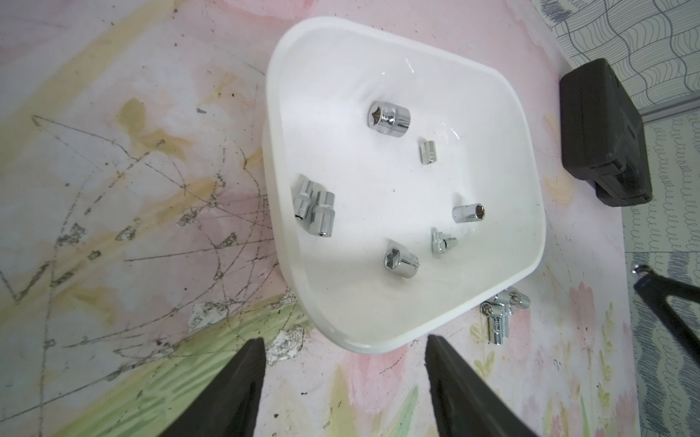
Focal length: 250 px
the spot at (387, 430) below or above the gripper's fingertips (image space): Below
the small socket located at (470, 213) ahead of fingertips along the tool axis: 161 millimeters
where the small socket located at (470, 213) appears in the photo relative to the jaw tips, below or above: Above
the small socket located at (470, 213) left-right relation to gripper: Right
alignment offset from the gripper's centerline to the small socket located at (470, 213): 127 millimeters right, 24 millimeters down
